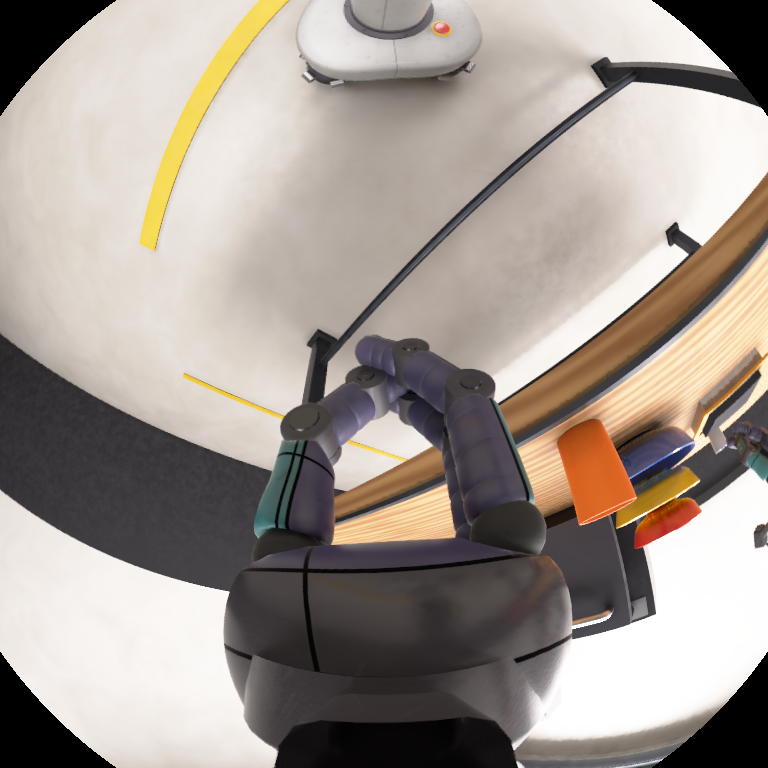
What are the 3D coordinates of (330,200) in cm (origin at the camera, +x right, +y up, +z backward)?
(-17.4, 59.8, -77.5)

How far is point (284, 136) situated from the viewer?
1.927 feet

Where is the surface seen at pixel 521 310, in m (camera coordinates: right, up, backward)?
(0.619, 0.331, -1.138)

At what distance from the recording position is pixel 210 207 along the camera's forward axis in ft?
2.365

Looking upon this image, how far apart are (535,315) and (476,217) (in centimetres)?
56.8

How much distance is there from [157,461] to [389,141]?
240.4 centimetres

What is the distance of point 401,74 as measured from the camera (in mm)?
363

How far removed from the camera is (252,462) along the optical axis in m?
2.148

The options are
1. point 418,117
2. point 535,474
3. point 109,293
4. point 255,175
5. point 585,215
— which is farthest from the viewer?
point 109,293

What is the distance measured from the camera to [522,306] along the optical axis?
44.16 inches

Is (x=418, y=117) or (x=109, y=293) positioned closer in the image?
(x=418, y=117)

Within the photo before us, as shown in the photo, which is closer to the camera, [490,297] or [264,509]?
[264,509]

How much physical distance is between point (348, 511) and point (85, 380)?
2.373 metres

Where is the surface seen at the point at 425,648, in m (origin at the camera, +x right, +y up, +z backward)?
(0.004, -0.027, -0.020)

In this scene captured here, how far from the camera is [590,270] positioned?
3.140 feet

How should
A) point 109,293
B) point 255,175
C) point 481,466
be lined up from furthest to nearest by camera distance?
point 109,293 > point 255,175 > point 481,466

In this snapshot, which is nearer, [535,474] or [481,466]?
[481,466]

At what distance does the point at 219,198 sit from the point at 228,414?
131.4 centimetres

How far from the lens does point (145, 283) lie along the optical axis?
88.3cm

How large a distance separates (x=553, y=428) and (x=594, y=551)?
43.4 centimetres

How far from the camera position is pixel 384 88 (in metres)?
0.494

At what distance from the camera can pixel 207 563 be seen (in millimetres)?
1462

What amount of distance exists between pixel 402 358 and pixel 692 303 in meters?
0.285
